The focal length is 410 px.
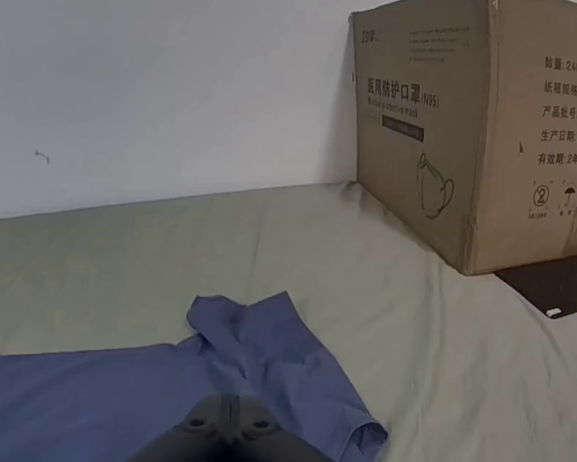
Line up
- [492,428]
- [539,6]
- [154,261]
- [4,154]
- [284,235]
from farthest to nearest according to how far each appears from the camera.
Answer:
[4,154]
[284,235]
[154,261]
[539,6]
[492,428]

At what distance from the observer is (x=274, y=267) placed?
0.729m

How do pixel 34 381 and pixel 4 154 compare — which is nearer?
pixel 34 381

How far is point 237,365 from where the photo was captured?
0.468 m

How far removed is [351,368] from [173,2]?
0.973m

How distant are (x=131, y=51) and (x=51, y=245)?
0.555 metres

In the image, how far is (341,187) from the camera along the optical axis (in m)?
1.166

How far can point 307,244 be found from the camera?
32.06 inches

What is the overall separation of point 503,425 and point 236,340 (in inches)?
13.28

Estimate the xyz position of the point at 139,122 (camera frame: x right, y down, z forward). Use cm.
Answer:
(-40.6, -30.2, 104.3)

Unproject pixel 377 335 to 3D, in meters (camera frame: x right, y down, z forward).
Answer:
(0.124, 0.141, 0.540)

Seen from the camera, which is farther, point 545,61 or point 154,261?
point 154,261

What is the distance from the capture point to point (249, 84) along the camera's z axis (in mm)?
1074

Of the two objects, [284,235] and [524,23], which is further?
[284,235]

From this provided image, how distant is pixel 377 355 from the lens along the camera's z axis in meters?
0.502

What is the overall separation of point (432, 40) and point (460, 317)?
1.621 feet

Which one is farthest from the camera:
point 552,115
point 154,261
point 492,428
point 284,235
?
point 284,235

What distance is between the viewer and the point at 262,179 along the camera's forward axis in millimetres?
1188

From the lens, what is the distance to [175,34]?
3.197 feet

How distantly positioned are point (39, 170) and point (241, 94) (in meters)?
0.627

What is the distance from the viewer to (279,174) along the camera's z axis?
3.921ft

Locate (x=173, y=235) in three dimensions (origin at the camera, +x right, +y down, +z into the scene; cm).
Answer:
(-25.1, 1.0, 86.5)

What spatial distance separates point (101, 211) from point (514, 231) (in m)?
0.983
